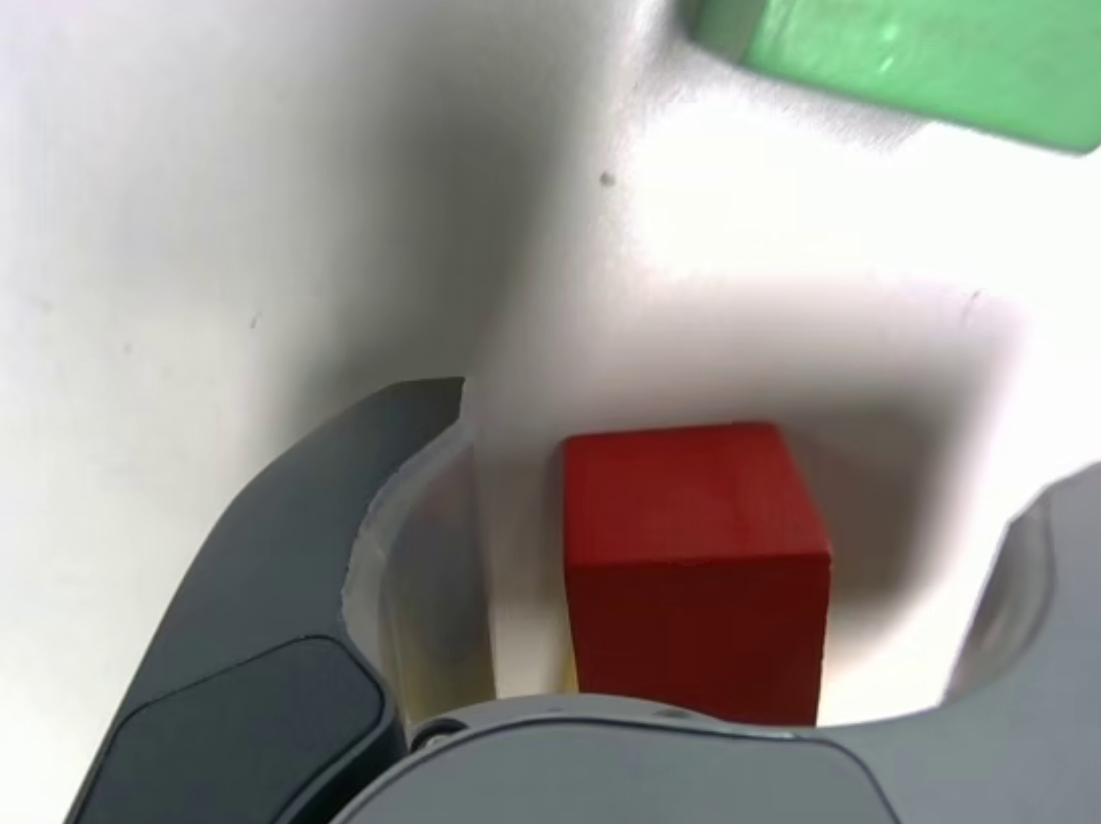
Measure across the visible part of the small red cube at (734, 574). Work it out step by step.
Physical size ≈ 3.9 cm
Edges: (565, 574), (829, 574)
Size in the image = 829 - 565 = 264 px
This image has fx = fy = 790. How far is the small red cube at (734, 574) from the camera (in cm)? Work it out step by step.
Depth = focal length * physical size / size in the image = 790 * 3.9 / 264 = 11.7 cm
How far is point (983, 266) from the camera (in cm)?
12.9
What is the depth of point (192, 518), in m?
0.173
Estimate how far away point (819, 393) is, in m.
0.144
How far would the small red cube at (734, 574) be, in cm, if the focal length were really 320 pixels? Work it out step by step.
Depth = focal length * physical size / size in the image = 320 * 3.9 / 264 = 4.7 cm
